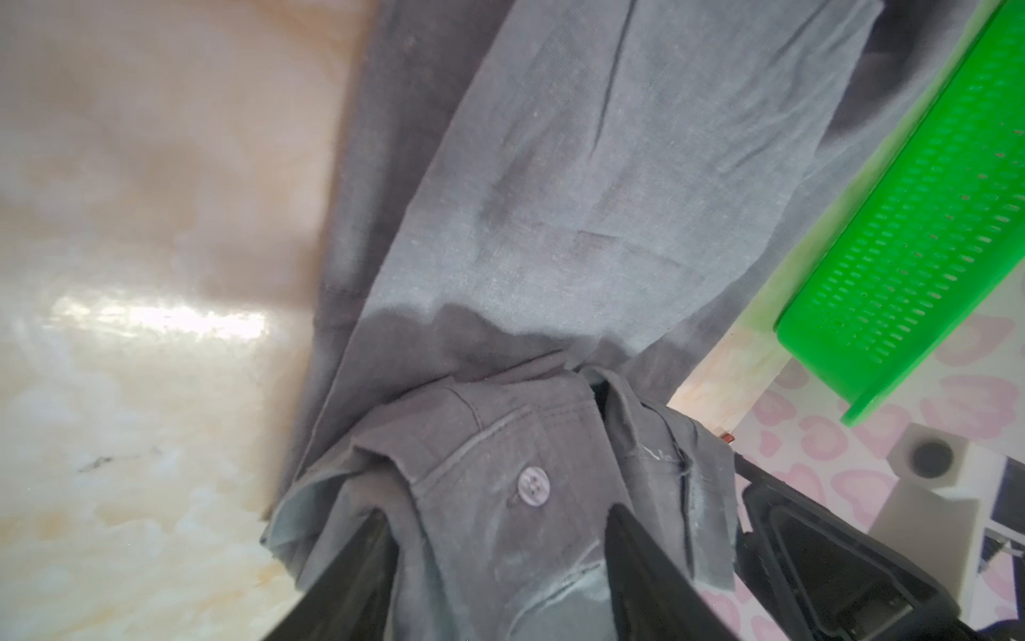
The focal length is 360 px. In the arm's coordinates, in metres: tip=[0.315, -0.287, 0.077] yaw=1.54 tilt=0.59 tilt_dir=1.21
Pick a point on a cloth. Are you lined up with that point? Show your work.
Cloth: pixel (628, 452)
Where the gripper would land: (415, 388)
Gap right in the picture ≈ 0.070 m
Gap up in the picture ≈ -0.034 m
Picture right, in the arm's axes = (cos(yaw), sin(yaw)) = (cos(1.54), sin(1.54)) = (0.031, 1.000)
Picture up, in the arm's axes = (-sin(yaw), cos(yaw)) = (-1.000, 0.031)
Move = gap right · picture right + gap up · picture up = 0.070 · (0.031, 1.000) + (-0.034) · (-1.000, 0.031) = (0.036, 0.069) m
New position = tip + move = (0.315, -0.287) + (0.036, 0.069) = (0.351, -0.218) m
Length of the move = √(0.036² + 0.069²) = 0.078 m
Lined up (within 0.02 m)? 0.078 ≥ 0.02, so no
